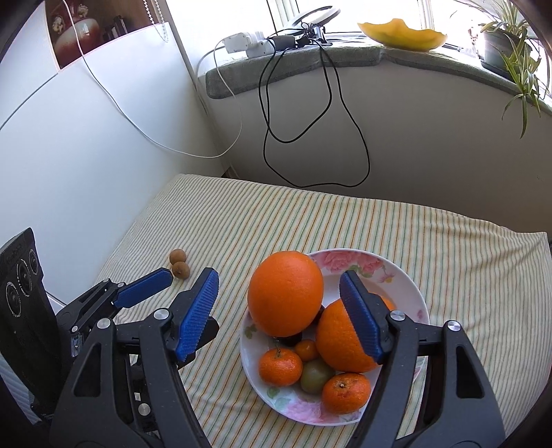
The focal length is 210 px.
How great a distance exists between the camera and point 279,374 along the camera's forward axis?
5.18 inches

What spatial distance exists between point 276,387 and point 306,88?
18.17 inches

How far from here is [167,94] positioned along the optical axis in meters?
0.402

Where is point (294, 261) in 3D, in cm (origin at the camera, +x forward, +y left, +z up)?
(16.4, -1.4, -3.3)

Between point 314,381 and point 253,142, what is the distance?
1.729 feet

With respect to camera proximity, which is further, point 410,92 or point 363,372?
point 410,92

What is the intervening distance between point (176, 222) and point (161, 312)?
32.0 centimetres

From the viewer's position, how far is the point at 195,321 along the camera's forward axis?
0.073 m

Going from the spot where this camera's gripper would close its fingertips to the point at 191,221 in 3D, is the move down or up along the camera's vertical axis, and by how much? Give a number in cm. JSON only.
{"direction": "up", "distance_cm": 3.3}

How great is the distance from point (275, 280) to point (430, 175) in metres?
0.431

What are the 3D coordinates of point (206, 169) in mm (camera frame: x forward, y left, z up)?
(579, 204, 144)

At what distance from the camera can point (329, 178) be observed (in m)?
0.519

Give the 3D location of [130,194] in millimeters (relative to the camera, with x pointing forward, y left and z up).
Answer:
(389, 323, 55)

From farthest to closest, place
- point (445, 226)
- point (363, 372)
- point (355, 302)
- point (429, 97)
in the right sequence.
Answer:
point (429, 97), point (445, 226), point (363, 372), point (355, 302)

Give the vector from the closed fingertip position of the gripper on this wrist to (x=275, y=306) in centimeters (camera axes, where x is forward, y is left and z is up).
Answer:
(1.9, 0.2, -2.8)

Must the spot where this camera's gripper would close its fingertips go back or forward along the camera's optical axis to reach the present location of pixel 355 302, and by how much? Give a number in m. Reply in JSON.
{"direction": "back", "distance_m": 0.043}

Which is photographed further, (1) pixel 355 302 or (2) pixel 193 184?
(2) pixel 193 184

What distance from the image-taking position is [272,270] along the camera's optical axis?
0.162 m

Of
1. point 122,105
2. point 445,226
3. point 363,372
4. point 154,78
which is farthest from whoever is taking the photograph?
point 154,78

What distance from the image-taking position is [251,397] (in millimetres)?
154

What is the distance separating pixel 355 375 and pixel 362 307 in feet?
0.317

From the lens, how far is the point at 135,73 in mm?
307

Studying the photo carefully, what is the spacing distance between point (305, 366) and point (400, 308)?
0.102m

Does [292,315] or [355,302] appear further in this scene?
[292,315]

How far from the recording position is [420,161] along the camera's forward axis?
0.365 m

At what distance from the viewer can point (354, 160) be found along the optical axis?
1.478 feet

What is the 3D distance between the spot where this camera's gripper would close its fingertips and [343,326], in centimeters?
6.4
